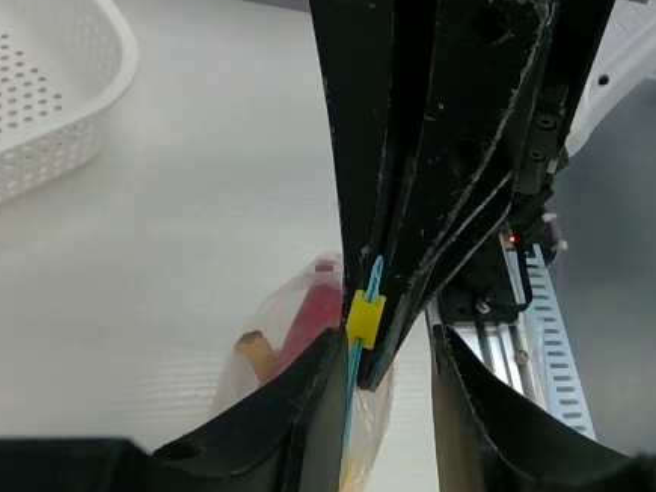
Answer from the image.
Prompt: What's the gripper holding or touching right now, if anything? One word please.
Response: Unsure

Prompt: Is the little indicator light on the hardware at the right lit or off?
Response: Lit, glowing red

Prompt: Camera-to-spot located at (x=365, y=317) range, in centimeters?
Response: Its depth is about 15.8 cm.

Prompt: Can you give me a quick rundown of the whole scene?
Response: A wrist camera looks down at a white work surface with a clear plastic bag on it, partly hidden behind black gripper parts. There's a white perforated basket at the upper left. On the right are metal rails and a slotted strip with some black hardware and a small red light.

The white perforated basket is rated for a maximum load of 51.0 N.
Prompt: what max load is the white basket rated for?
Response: 51.0 N

